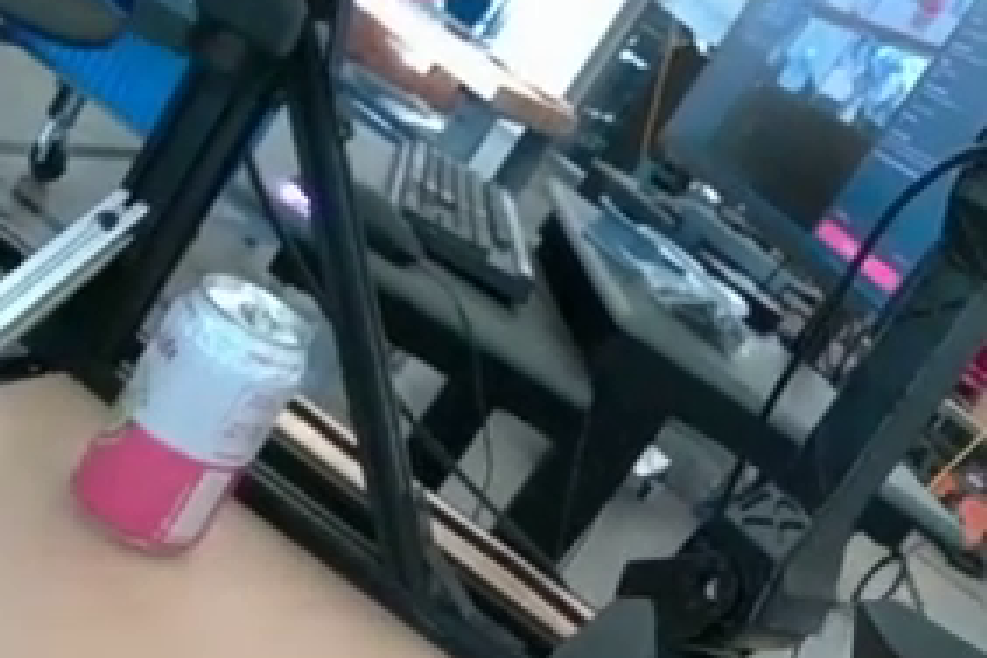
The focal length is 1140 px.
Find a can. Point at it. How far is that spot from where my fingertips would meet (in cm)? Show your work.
Where the fingertips would meet: at (763, 651), depth ~ 10.9 cm
Can: at (211, 383), depth ~ 49.4 cm
Ahead = object depth - fingertip depth = 49.4 - 10.9 = 38.5 cm
Right of the fingertips ~ -20.2 cm
Down from the fingertips ~ -5.1 cm
Total distance = sqrt(ahead**2 + right**2 + down**2) = sqrt(38.5**2 + (-20.2)**2 + (-5.1)**2) = 43.8 cm
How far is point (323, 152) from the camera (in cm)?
56.9
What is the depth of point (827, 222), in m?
1.15
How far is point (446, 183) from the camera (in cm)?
126.9
